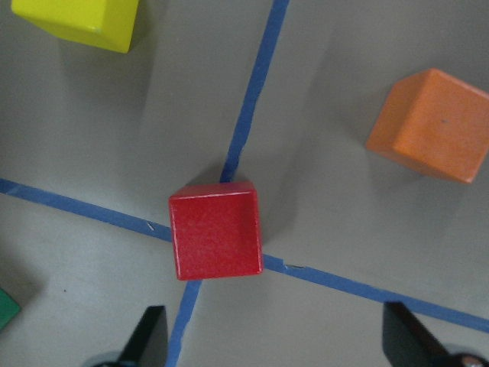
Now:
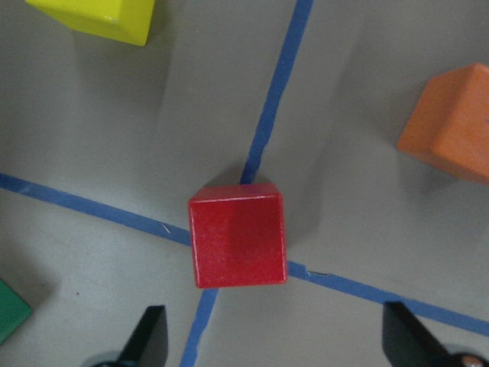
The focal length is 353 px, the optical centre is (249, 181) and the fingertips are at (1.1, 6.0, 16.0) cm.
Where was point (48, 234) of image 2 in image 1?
[36, 233]
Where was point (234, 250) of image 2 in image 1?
[212, 244]
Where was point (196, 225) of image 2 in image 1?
[176, 221]
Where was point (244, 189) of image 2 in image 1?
[223, 187]
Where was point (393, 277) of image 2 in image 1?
[366, 269]
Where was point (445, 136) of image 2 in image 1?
[406, 135]
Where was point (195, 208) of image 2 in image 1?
[175, 204]
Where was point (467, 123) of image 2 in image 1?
[425, 123]
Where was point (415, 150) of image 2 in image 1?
[382, 149]
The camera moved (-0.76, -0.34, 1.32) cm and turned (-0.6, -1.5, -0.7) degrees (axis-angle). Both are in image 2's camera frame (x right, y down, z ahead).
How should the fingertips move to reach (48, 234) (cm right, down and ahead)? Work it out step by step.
Same point in image 1: (36, 233)
Lens distortion: small
With the camera's turn undone = (36, 233) rotated by (0.6, 1.5, 0.7) degrees = (48, 226)
Parallax in y = 226 − 234 = -8 px, too small to triangulate
Estimated depth ≈ 23.7 cm
Right of the camera = (x − centre x) × depth ÷ focal length = (48 − 249) × 23.7 ÷ 353 = -13.5 cm
Down from the camera = (y − centre y) × depth ÷ focal length = (234 − 181) × 23.7 ÷ 353 = 3.6 cm
Offset = (right, down, depth) − fingertips = (-13.5, 3.6, 23.7) − (1.1, 6.0, 16.0) = (-14.6, -2.4, 7.7) cm
Between the fingers? no
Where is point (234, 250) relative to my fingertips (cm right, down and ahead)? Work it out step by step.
Same point in image 1: (212, 244)
Lens distortion: small
With the camera's turn undone = (212, 244) rotated by (0.6, 1.5, 0.7) degrees = (221, 240)
Parallax in x = 221 − 234 = -13 px
Pixels from centre = 221 − 249 = -28 px
Depth = (focal length × move right − pixels from centre × move ahead) ÷ parallax = (353 × (-0.76) − (-28) × 1.32) ÷ (-13) = (-268.28 − (-36.96)) ÷ (-13) = -231.32 ÷ (-13) = 17.8 cm
Right of the camera = (x − centre x) × depth ÷ focal length = (234 − 249) × 17.8 ÷ 353 = -0.8 cm
Down from the camera = (y − centre y) × depth ÷ focal length = (250 − 181) × 17.8 ÷ 353 = 3.5 cm
Offset = (right, down, depth) − fingertips = (-0.8, 3.5, 17.8) − (1.1, 6.0, 16.0) = (-1.9, -2.5, 1.8) cm
Between the fingers? no
